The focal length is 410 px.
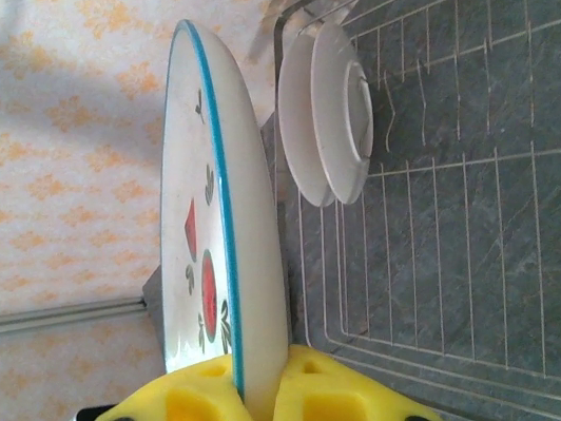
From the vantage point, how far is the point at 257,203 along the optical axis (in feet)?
0.260

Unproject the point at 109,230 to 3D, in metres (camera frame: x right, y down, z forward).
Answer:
(-0.309, 0.036, 0.731)

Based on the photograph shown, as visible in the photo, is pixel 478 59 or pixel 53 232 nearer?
pixel 478 59

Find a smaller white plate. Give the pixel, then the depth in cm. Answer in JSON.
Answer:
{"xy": [336, 113], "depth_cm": 36.5}

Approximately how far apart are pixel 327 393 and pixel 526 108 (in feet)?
1.343

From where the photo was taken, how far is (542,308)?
38.1 centimetres

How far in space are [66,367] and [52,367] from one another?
29mm

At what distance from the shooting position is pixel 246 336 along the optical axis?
2.88 inches

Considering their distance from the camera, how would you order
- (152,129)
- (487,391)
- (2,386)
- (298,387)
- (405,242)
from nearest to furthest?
(298,387), (487,391), (405,242), (152,129), (2,386)

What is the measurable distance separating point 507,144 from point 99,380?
89.2cm

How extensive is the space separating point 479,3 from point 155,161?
46.4 centimetres

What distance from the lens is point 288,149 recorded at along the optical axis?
1.273ft

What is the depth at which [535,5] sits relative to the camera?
38.6cm

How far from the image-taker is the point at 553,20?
1.233 feet

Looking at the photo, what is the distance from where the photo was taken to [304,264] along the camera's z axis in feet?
1.958

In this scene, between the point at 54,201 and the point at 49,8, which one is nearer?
the point at 49,8

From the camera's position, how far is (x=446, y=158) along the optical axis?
17.56 inches

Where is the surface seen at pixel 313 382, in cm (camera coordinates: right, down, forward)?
(0.6, 3.1, 7.4)
